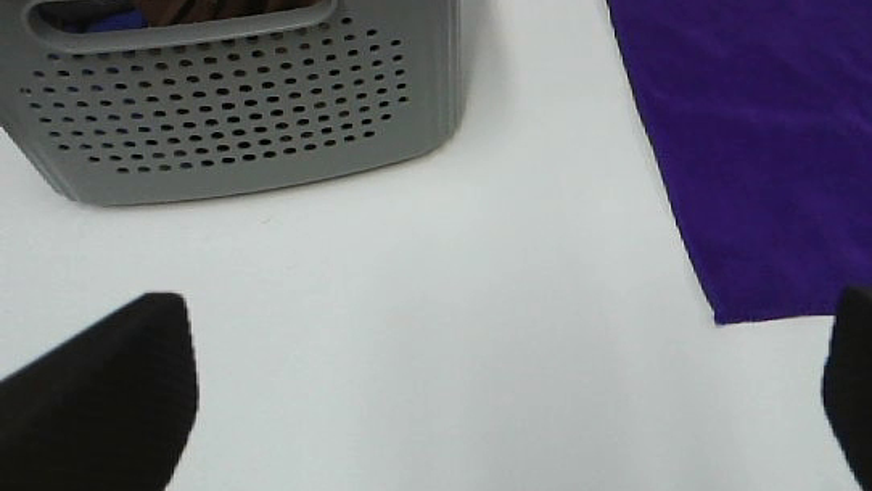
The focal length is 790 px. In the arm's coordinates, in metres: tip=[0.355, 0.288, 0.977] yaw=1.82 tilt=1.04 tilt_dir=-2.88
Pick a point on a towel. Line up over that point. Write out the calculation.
Towel: at (827, 68)
Going straight down, the gripper lands: below the picture
Error right in the picture: about 0.202 m
Error up in the picture: about 0.304 m
Picture right, in the arm's axes = (cos(yaw), sin(yaw)) = (cos(1.82), sin(1.82)) = (-0.247, 0.969)
Picture up, in the arm's axes = (-sin(yaw), cos(yaw)) = (-0.969, -0.247)
Move = error right * picture right + error up * picture up = 0.202 * (-0.247, 0.969) + 0.304 * (-0.969, -0.247) = (-0.344, 0.121) m
New position = tip + move = (0.355, 0.288) + (-0.344, 0.121) = (0.011, 0.409) m
Distance to move = sqrt((-0.344)^2 + 0.121^2) = 0.365 m
Lined up to begin with (within 0.02 m)? 0.365 >= 0.02, so no
